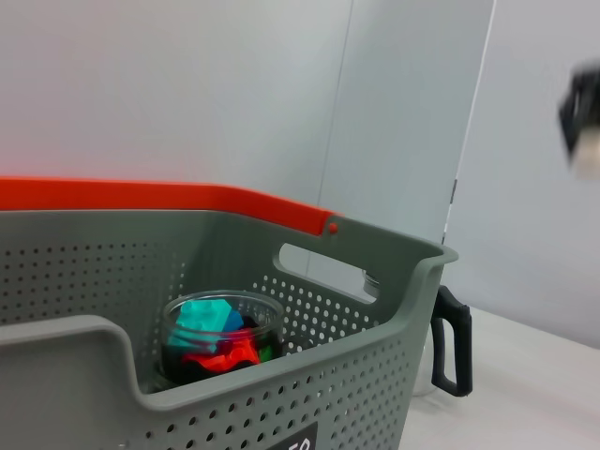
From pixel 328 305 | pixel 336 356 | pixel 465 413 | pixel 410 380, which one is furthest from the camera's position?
pixel 465 413

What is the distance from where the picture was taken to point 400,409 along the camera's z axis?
1.277 ft

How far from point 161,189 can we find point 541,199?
64.1 cm

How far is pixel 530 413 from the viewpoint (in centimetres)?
60.6

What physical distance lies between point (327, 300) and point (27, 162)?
25.7 centimetres

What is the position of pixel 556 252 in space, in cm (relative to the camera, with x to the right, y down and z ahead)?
(40.5, 3.6, 89.2)

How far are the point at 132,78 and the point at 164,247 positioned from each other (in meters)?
0.146

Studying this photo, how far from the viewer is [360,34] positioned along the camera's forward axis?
67.0 cm

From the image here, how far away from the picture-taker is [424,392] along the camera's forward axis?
0.607m

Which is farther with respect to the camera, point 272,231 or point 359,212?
point 359,212

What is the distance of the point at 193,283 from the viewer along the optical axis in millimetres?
535

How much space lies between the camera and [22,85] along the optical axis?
15.96 inches

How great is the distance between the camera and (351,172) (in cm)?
73.2

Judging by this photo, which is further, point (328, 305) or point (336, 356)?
point (328, 305)

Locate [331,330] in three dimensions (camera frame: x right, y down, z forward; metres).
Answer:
(0.031, 0.085, 0.482)

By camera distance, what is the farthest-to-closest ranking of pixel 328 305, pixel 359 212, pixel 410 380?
pixel 359 212, pixel 328 305, pixel 410 380

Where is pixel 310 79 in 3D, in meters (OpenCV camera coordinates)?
(0.018, -0.165, 0.628)

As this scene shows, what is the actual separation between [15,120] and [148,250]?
0.488 feet

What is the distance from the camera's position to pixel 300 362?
0.264 meters

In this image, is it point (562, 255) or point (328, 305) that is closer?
point (328, 305)

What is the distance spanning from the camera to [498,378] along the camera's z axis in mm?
687

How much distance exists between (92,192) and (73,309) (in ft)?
0.313

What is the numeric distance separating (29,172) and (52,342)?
11.35 inches
